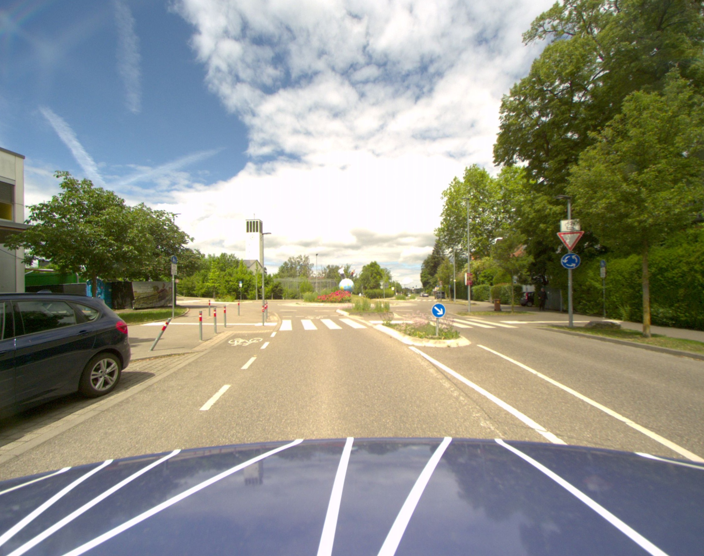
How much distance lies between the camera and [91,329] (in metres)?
4.26

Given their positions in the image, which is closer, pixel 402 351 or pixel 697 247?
pixel 402 351

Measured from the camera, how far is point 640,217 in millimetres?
8001

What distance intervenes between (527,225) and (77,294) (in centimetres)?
3177

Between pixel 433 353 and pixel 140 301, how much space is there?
21068 millimetres

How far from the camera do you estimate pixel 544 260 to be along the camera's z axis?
73.7ft

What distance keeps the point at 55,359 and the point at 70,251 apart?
12.1 m

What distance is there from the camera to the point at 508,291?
101ft

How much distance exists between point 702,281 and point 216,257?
64.6 m

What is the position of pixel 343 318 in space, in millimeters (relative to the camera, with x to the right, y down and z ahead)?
(-491, 2363, 16466)

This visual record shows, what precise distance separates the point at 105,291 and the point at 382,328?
20104 mm

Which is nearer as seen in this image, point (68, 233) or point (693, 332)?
point (693, 332)

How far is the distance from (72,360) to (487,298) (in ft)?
139

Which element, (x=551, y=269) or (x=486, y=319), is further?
(x=551, y=269)

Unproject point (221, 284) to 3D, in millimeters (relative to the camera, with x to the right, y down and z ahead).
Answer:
(-23590, 1353, 52278)

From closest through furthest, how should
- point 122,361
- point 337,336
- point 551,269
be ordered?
1. point 122,361
2. point 337,336
3. point 551,269

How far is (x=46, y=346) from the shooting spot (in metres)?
3.53

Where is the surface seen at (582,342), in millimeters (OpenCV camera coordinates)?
(7430, 2093, 9245)

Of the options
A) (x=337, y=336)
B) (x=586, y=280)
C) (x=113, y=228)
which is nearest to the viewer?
(x=337, y=336)

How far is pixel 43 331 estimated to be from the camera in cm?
409

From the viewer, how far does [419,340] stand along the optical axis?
8340 millimetres

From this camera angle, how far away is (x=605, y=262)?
52.5ft

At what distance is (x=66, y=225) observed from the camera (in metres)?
12.3
